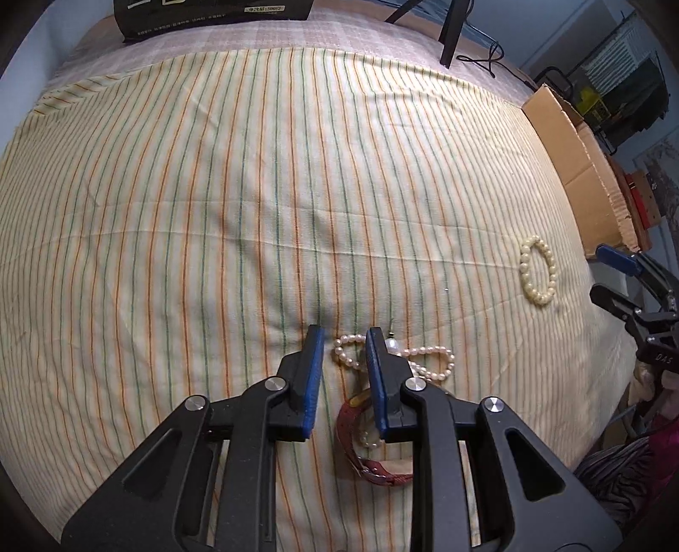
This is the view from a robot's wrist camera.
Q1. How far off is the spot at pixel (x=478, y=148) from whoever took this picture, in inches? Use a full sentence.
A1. The depth of the spot at pixel (x=478, y=148) is 7.5 inches.

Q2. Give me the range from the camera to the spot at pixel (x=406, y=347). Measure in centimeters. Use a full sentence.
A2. Measured from the camera, the spot at pixel (x=406, y=347) is 12.6 centimeters away.

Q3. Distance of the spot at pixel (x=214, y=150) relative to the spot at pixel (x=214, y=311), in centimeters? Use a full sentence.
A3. Measured point to point, the spot at pixel (x=214, y=311) and the spot at pixel (x=214, y=150) are 8.8 centimeters apart.

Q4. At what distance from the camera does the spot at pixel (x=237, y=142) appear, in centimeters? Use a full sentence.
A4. The distance from the camera to the spot at pixel (x=237, y=142) is 12.9 centimeters.

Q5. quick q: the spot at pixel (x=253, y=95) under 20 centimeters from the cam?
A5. yes

